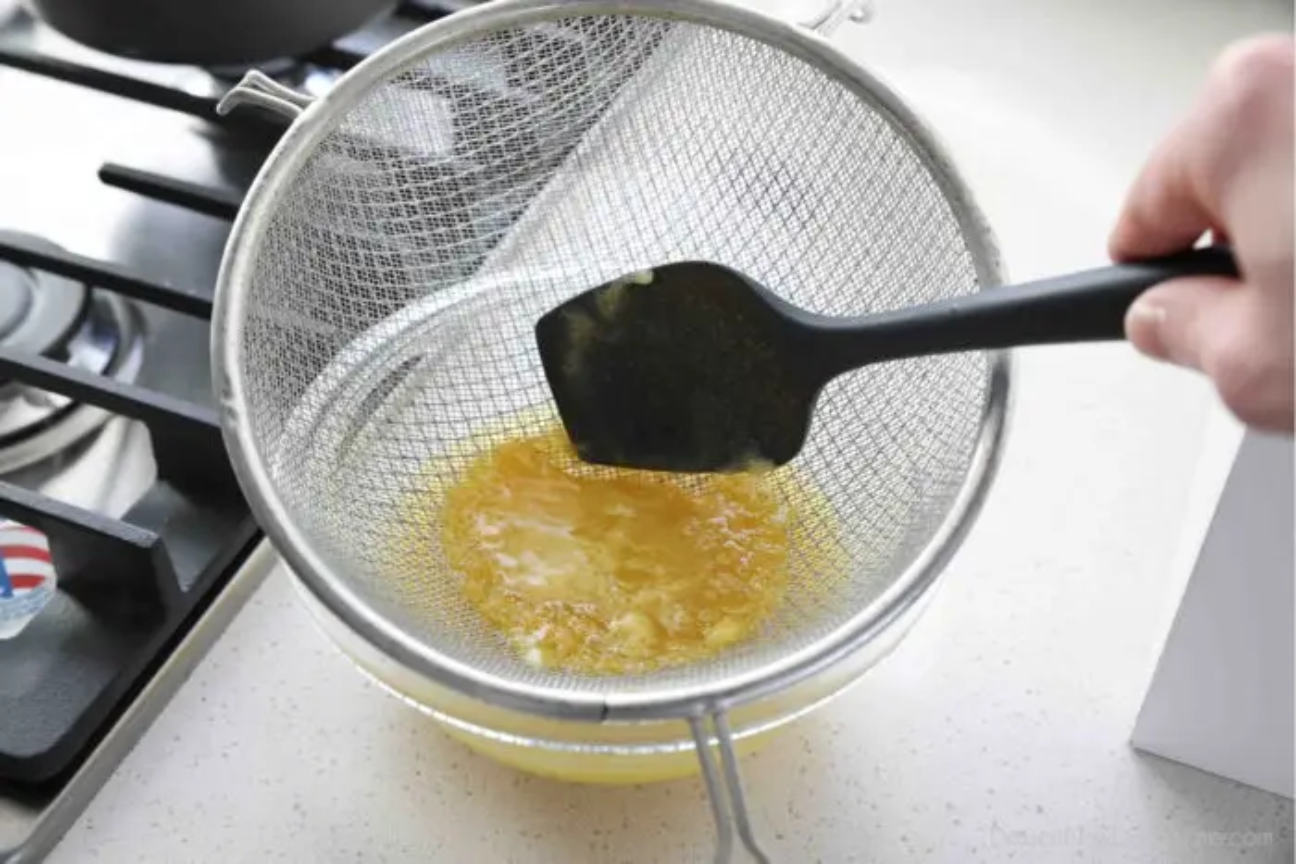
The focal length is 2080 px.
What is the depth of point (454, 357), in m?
0.58
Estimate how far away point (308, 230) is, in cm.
55.1
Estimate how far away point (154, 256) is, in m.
0.61
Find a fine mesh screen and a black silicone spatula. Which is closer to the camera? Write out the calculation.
Fine mesh screen: at (550, 228), depth ≈ 60.1 cm
Black silicone spatula: at (780, 354), depth ≈ 51.0 cm
Depths: 51.0 < 60.1
Closer: black silicone spatula
